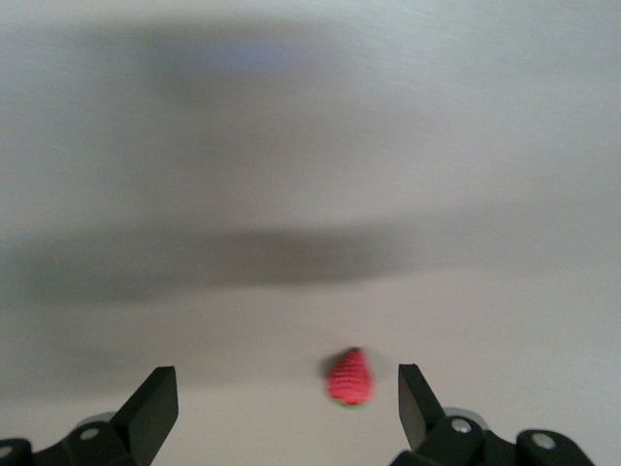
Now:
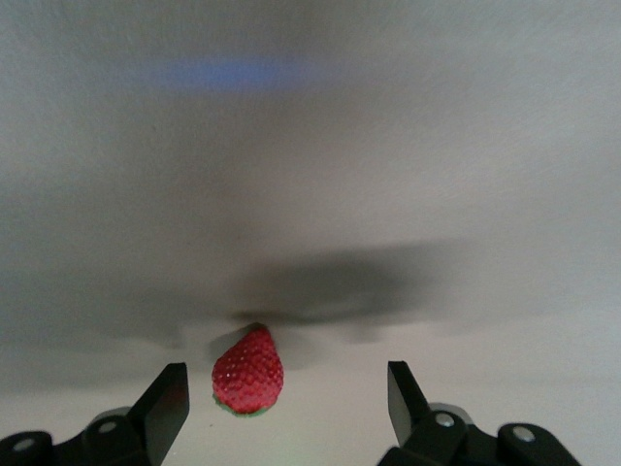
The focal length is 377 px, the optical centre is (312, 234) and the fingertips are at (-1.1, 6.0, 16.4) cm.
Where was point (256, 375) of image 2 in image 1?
[356, 378]
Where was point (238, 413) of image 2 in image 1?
[345, 406]
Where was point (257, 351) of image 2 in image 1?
[355, 363]
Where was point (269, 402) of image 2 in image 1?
[366, 397]
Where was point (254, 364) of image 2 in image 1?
[354, 371]
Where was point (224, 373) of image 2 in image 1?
[335, 377]
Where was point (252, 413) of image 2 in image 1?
[355, 405]
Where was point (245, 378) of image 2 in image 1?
[349, 380]
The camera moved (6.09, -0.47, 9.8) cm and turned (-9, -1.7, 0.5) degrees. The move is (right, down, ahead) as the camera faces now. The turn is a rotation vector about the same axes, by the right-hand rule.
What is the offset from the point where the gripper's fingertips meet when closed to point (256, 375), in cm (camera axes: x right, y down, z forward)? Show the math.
Same point in image 1: (356, 378)
Lens distortion: small
Without the rotation = (356, 378) rotated by (9, 1.7, -0.5) degrees = (366, 313)
Parallax in x = 366 - 256 = 110 px
Pixels from centre = 366 - 312 = 54 px
Depth = (focal length * move right - pixels from centre * move ahead) / parallax = (377 * 6.09 - 54 * 9.8) / 110 = (2295.93 - 529.2) / 110 = 1766.73 / 110 = 16.1 cm
Right of the camera = (x - centre x) * depth / focal length = (256 - 312) * 16.1 / 377 = -2.4 cm
Down from the camera = (y - centre y) * depth / focal length = (375 - 234) * 16.1 / 377 = 6.0 cm
From the fingertips = (right, down, depth) - fingertips = (-2.4, 6.0, 16.1) - (-1.1, 6.0, 16.4) = (-1.3, 0.0, -0.3) cm
Between the fingers? yes
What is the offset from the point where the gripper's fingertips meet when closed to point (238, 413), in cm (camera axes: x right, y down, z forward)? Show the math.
Same point in image 1: (345, 406)
Lens distortion: small
Without the rotation = (345, 406) rotated by (9, 1.7, -0.5) degrees = (355, 339)
Parallax in x = 355 - 238 = 117 px
Pixels from centre = 355 - 312 = 43 px
Depth = (focal length * move right - pixels from centre * move ahead) / parallax = (377 * 6.09 - 43 * 9.8) / 117 = (2295.93 - 421.4) / 117 = 1874.53 / 117 = 16.0 cm
Right of the camera = (x - centre x) * depth / focal length = (238 - 312) * 16.0 / 377 = -3.1 cm
Down from the camera = (y - centre y) * depth / focal length = (413 - 234) * 16.0 / 377 = 7.6 cm
From the fingertips = (right, down, depth) - fingertips = (-3.1, 7.6, 16.0) - (-1.1, 6.0, 16.4) = (-2.0, 1.6, -0.4) cm
Between the fingers? maybe
